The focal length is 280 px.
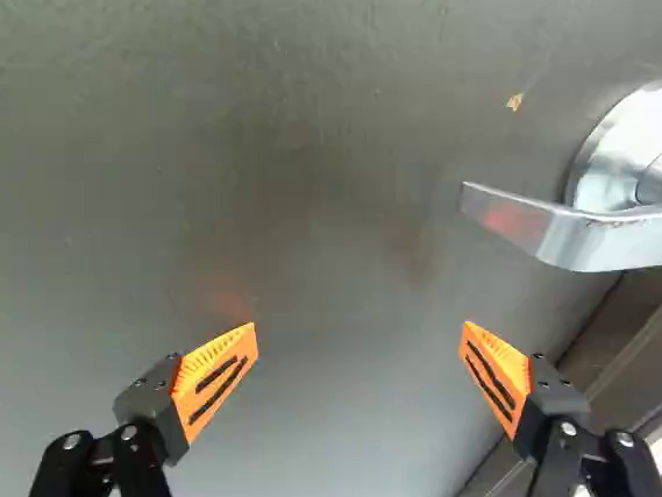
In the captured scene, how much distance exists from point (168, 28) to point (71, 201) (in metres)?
0.075

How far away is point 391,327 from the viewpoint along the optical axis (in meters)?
0.191

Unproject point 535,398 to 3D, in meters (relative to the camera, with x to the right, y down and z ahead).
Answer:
(0.084, 0.062, 0.104)

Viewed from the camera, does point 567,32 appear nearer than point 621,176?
Yes

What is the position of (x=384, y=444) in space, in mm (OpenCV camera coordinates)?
(59, 217, 291)

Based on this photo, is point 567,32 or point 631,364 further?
point 631,364

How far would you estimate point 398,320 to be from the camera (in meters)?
0.188

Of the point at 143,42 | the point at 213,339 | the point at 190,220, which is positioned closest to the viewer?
the point at 143,42

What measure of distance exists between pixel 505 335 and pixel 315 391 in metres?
0.167

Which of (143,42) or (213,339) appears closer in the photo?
(143,42)

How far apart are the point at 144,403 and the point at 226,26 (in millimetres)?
137

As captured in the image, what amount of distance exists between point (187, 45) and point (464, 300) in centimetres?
19.8

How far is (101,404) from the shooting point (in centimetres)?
18.2

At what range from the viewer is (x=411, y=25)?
10.5 centimetres

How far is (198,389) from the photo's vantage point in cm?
12.9

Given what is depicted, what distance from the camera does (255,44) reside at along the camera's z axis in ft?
0.333

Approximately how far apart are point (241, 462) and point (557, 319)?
315mm

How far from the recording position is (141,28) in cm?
9.5

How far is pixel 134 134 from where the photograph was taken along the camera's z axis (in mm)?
110

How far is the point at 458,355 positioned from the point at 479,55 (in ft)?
0.696

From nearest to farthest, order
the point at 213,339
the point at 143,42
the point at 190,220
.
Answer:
the point at 143,42, the point at 190,220, the point at 213,339

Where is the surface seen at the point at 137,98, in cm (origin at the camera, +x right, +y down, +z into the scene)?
(-6.6, -5.1, 10.4)

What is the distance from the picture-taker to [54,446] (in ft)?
0.332
